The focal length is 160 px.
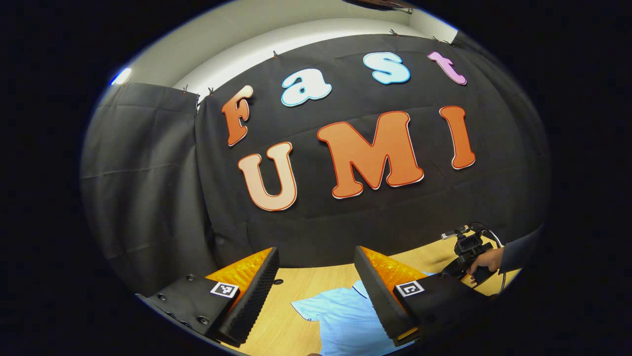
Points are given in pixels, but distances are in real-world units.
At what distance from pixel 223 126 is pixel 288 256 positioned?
92.7 centimetres

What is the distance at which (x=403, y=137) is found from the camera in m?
0.505

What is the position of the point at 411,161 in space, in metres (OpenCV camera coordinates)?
(0.357, -0.081, 0.508)

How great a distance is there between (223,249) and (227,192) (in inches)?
17.45

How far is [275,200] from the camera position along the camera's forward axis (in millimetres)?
689

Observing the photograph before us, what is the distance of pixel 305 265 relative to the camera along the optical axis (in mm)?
701

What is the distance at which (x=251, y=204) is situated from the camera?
2.501ft

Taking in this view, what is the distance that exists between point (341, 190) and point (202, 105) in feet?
4.029

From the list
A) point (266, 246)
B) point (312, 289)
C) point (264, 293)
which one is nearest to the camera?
point (264, 293)

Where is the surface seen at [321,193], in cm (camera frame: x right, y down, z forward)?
(2.3, 5.3, 61.3)

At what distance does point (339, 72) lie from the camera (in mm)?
551

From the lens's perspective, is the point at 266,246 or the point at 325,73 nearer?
the point at 325,73

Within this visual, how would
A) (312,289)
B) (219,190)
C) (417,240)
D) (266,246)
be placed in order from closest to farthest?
(312,289) → (417,240) → (266,246) → (219,190)

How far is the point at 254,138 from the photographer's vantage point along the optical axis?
713 mm

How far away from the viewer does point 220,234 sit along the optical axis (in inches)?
32.31

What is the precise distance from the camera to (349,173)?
569 millimetres

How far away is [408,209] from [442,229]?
0.259m

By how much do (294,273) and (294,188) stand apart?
49.4cm

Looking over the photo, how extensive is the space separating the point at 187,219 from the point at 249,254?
1.559ft

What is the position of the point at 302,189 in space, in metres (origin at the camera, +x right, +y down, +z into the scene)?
(-0.053, 0.037, 0.632)

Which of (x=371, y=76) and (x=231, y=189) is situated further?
(x=231, y=189)

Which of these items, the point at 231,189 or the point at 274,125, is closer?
the point at 274,125

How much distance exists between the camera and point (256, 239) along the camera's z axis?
2.525 feet
